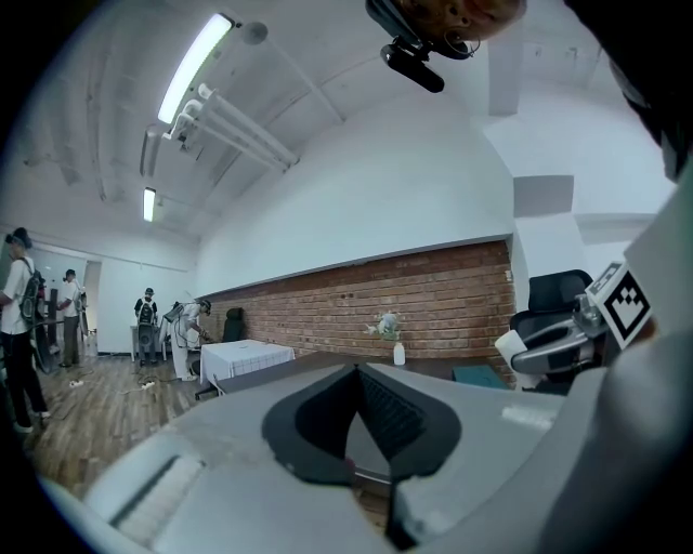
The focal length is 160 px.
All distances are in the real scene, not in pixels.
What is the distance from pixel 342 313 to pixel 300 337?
0.492 m

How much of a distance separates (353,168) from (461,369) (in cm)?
145.6

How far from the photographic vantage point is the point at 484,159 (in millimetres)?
690

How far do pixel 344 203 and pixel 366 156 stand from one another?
1.472 ft

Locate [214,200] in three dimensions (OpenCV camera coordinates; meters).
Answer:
(-2.506, -1.460, 2.325)

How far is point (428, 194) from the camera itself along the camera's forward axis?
859 mm

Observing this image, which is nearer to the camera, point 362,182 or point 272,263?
point 362,182

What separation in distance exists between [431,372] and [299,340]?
3.581 ft

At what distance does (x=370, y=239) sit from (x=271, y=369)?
0.988 meters

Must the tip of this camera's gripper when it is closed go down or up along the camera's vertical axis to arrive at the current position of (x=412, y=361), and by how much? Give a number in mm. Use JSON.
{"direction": "down", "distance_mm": 423}

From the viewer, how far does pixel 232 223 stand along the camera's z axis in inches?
86.93

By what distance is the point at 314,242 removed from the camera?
1241mm

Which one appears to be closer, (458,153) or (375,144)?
(458,153)

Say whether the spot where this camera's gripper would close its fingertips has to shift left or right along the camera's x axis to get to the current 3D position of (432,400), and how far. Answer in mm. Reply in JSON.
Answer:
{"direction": "right", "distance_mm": 28}

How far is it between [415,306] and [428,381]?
953mm

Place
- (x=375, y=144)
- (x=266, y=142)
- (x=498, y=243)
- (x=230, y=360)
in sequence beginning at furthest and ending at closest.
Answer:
1. (x=266, y=142)
2. (x=375, y=144)
3. (x=230, y=360)
4. (x=498, y=243)

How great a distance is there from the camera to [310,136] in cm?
154.1

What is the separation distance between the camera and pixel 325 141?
54.91 inches

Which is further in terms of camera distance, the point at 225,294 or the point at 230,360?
the point at 225,294

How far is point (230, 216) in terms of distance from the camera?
7.587ft

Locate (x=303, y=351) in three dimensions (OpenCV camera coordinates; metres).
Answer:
(-0.410, 0.624, 1.325)

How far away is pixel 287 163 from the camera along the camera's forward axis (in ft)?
5.248

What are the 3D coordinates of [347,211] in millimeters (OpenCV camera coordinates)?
(-28, -493, 1127)

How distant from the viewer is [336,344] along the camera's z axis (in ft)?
3.891

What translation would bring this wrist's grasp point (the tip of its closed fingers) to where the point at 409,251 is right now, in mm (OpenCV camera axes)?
(336, -218, 807)

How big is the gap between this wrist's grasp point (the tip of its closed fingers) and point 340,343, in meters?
1.143

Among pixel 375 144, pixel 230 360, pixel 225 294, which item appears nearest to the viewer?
pixel 230 360
